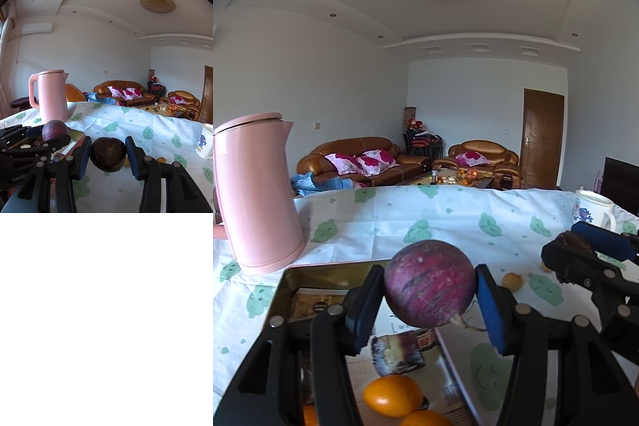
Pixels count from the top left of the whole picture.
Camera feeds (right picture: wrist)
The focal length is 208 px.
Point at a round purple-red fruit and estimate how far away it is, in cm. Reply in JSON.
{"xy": [429, 283], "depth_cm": 9.2}
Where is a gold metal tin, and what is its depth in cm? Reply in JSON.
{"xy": [326, 273], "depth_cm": 21.4}
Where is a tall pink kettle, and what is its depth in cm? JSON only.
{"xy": [255, 195], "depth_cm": 21.0}
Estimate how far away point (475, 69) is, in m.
3.531
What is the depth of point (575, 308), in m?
0.200
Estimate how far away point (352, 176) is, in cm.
208.3
